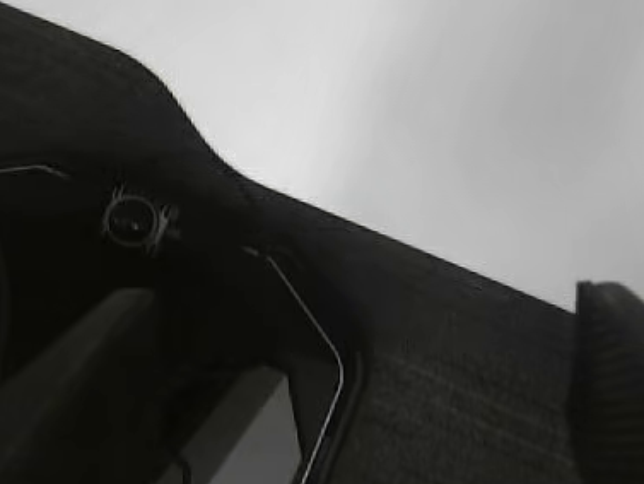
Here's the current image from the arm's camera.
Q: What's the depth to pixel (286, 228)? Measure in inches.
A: 41.9 in
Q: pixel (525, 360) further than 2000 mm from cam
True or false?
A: False
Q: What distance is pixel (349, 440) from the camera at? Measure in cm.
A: 106.2 cm
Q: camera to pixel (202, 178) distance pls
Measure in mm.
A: 1041 mm
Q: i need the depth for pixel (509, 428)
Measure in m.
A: 1.043 m
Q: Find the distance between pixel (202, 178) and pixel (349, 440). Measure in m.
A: 0.371 m
